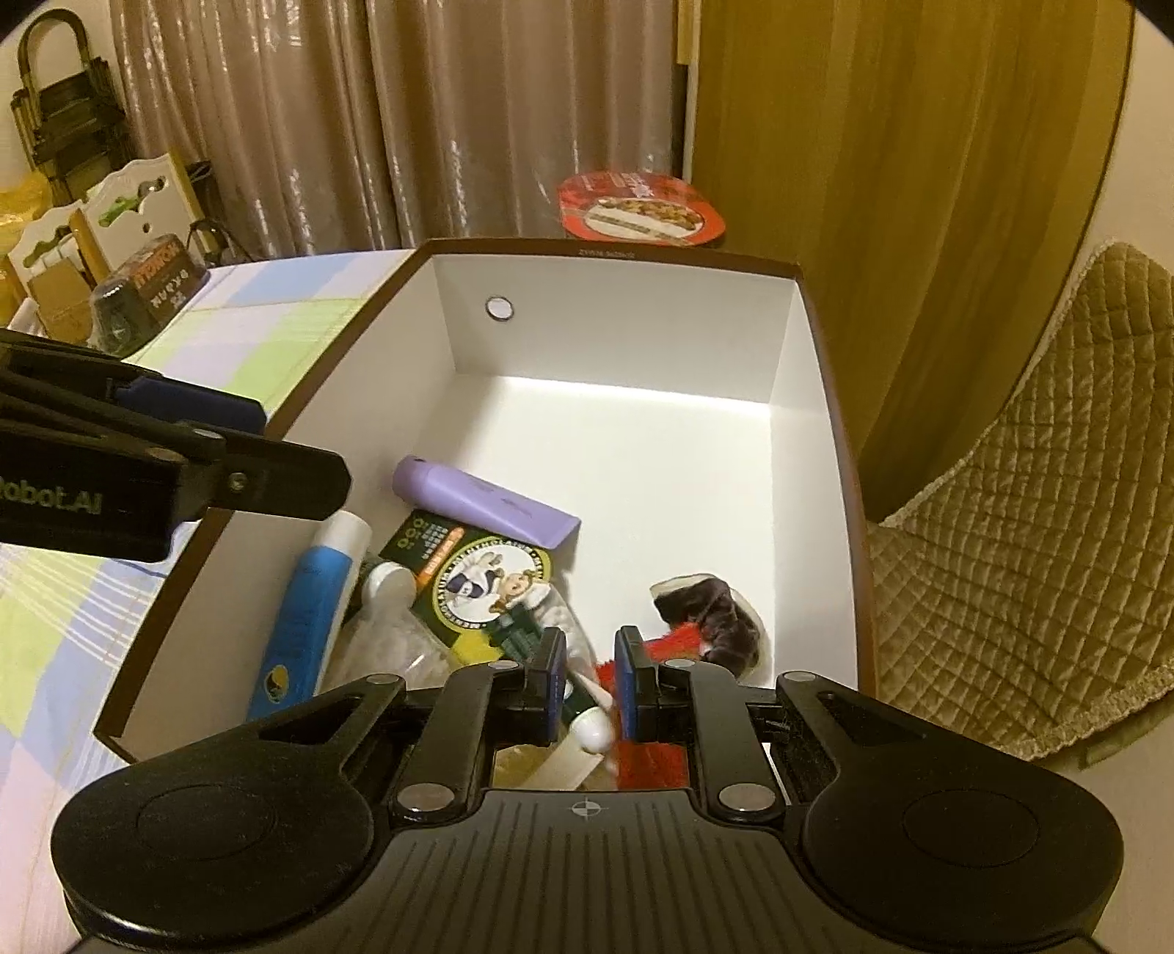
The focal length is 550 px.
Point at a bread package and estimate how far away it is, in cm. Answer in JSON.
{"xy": [144, 294], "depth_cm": 48.3}
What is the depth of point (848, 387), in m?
0.665
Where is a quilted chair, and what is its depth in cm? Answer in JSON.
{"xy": [1043, 544], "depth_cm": 42.4}
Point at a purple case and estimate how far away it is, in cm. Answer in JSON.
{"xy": [485, 500], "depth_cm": 30.4}
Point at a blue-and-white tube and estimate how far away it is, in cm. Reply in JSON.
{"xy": [309, 610], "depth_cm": 22.4}
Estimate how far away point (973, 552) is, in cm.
55.2
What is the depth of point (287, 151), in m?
1.190
